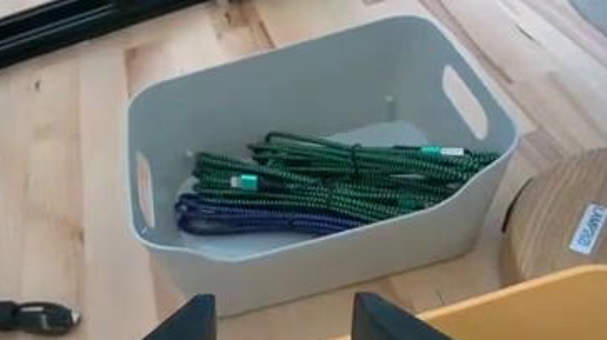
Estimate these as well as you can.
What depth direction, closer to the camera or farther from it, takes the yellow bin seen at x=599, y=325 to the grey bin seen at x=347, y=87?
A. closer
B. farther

B

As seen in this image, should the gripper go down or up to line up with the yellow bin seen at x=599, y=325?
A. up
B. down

B

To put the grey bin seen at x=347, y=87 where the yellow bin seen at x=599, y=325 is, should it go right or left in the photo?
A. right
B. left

A

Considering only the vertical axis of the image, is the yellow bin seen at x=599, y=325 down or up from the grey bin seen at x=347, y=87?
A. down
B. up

A

